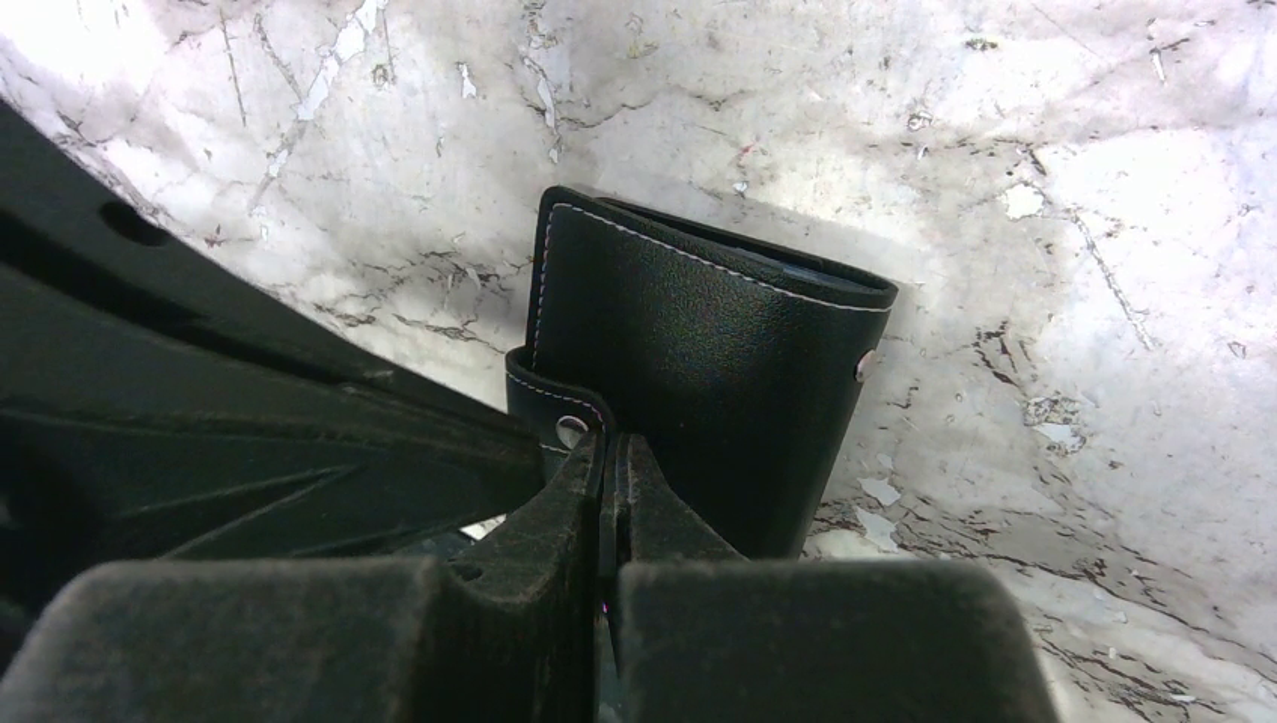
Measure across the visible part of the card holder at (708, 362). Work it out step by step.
True span ≈ 7.6 cm
Edge pixels: (529, 316), (846, 427)
Apparent span = √((846 - 529)² + (427 - 316)²) = 336 px
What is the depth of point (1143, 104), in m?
0.100
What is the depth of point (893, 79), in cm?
11.6
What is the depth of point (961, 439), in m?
0.134
